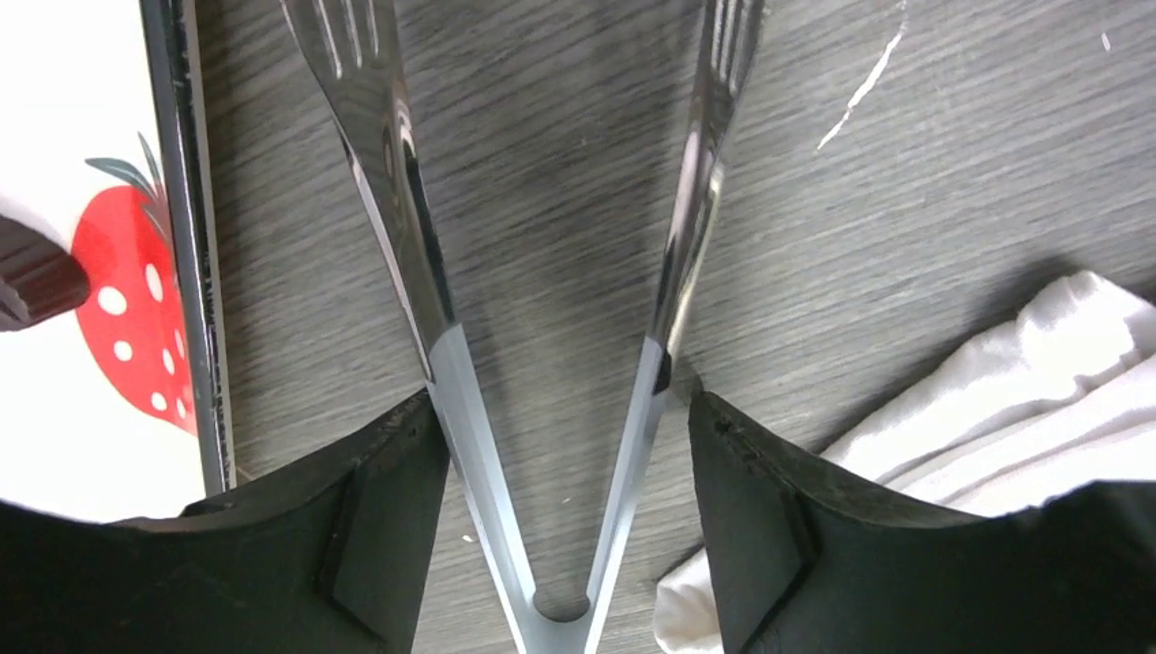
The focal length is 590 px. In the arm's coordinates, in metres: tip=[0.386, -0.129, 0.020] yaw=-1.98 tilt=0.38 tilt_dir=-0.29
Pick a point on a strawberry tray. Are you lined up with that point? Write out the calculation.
Strawberry tray: pixel (113, 380)
Going straight down, the gripper lands at: (568, 392)
Offset right in the picture ≈ -0.120 m
Offset up in the picture ≈ 0.003 m
Picture right, in the arm's axes = (cos(yaw), sin(yaw)) = (cos(-1.98), sin(-1.98)) = (-0.398, -0.917)
Picture up, in the arm's axes = (-sin(yaw), cos(yaw)) = (0.917, -0.398)
Move = offset right × picture right + offset up × picture up = -0.120 × (-0.398, -0.917) + 0.003 × (0.917, -0.398) = (0.051, 0.109) m
Target = tip + move = (0.386, -0.129) + (0.051, 0.109) = (0.437, -0.020) m
Length of the move = √(0.051² + 0.109²) = 0.120 m
Lined up (within 0.02 m)? 0.120 ≥ 0.02, so no
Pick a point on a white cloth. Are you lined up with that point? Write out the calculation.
White cloth: pixel (1025, 423)
Going straight down, the gripper lands at: (568, 392)
Offset right in the picture ≈ 0.107 m
Offset up in the picture ≈ 0.004 m
Picture right, in the arm's axes = (cos(yaw), sin(yaw)) = (cos(-1.98), sin(-1.98)) = (-0.398, -0.917)
Picture up, in the arm's axes = (-sin(yaw), cos(yaw)) = (0.917, -0.398)
Move = offset right × picture right + offset up × picture up = 0.107 × (-0.398, -0.917) + 0.004 × (0.917, -0.398) = (-0.039, -0.100) m
Target = tip + move = (0.386, -0.129) + (-0.039, -0.100) = (0.347, -0.229) m
Length of the move = √((-0.039)² + (-0.100)²) = 0.107 m
Lined up (within 0.02 m)? 0.107 ≥ 0.02, so no
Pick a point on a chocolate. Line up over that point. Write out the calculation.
Chocolate: pixel (41, 273)
Going straight down, the gripper lands at: (568, 392)
Offset right in the picture ≈ -0.115 m
Offset up in the picture ≈ 0.037 m
Picture right, in the arm's axes = (cos(yaw), sin(yaw)) = (cos(-1.98), sin(-1.98)) = (-0.398, -0.917)
Picture up, in the arm's axes = (-sin(yaw), cos(yaw)) = (0.917, -0.398)
Move = offset right × picture right + offset up × picture up = -0.115 × (-0.398, -0.917) + 0.037 × (0.917, -0.398) = (0.080, 0.091) m
Target = tip + move = (0.386, -0.129) + (0.080, 0.091) = (0.466, -0.038) m
Length of the move = √(0.080² + 0.091²) = 0.121 m
Already lined up (within 0.02 m)? 0.121 ≥ 0.02, so no
